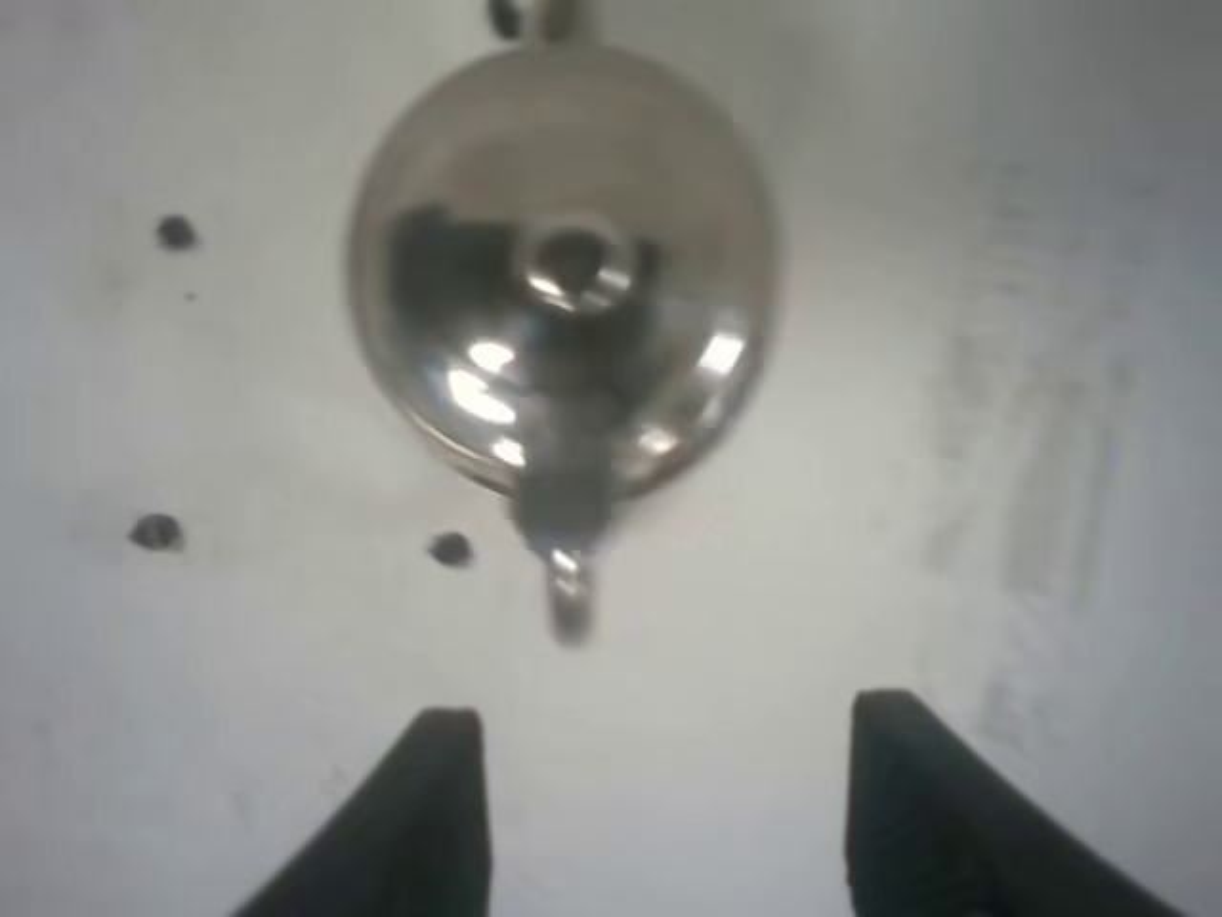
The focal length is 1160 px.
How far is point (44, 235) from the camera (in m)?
0.282
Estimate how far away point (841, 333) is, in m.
0.291
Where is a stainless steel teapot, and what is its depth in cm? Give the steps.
Position in the image: (554, 329)
Opposite edges: (440, 452), (690, 86)
Apparent size = sqrt((690 - 440)^2 + (452 - 86)^2) = 443 px
Physical size ≈ 10.8 cm
Distance from the camera = focal length * physical size / apparent size = 1160 * 10.8 / 443 = 28.3 cm
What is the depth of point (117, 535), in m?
0.288
